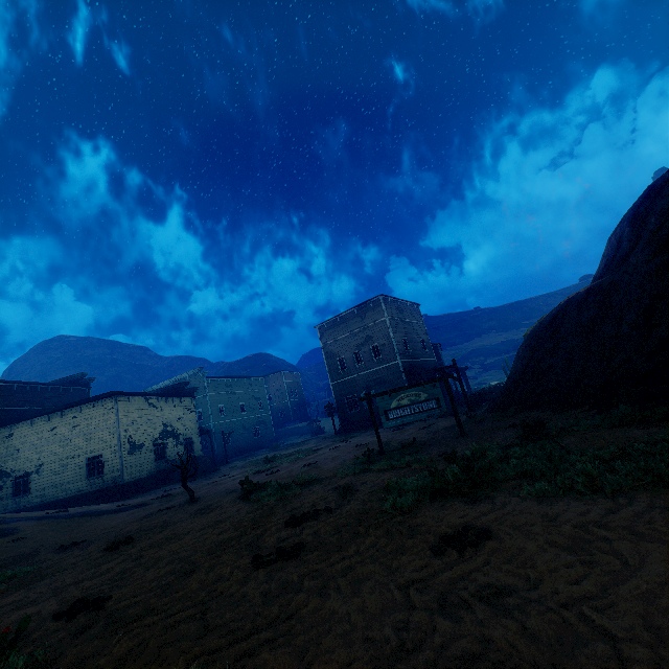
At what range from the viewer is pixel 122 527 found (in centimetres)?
1073

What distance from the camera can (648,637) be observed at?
2.02 metres

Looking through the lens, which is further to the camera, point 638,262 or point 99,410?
point 99,410

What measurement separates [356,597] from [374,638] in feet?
2.25

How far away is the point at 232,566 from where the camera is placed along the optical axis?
491cm

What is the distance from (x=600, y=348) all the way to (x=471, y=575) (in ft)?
31.5

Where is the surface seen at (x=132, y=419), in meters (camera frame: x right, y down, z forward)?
(-15.15, 6.38, 25.06)

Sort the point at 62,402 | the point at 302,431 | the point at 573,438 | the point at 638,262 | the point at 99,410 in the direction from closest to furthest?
the point at 573,438
the point at 638,262
the point at 99,410
the point at 62,402
the point at 302,431

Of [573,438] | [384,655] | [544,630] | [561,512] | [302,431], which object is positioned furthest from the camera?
[302,431]

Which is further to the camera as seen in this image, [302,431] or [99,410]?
[302,431]

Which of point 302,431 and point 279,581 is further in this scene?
point 302,431

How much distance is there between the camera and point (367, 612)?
3000mm

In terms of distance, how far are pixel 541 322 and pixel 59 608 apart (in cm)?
1592

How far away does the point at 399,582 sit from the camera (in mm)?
3311

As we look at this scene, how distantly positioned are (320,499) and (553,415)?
775 centimetres

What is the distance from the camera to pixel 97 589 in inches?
213

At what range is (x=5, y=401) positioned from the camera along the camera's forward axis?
2759 centimetres

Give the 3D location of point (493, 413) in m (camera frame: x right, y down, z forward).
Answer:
(6.63, 3.28, 13.91)

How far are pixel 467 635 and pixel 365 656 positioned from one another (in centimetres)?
76

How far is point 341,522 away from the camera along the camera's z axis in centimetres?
570

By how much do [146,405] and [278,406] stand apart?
42179 mm

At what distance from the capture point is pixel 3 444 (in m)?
24.8

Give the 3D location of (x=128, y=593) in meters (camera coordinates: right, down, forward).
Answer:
(-3.02, 3.78, 4.89)
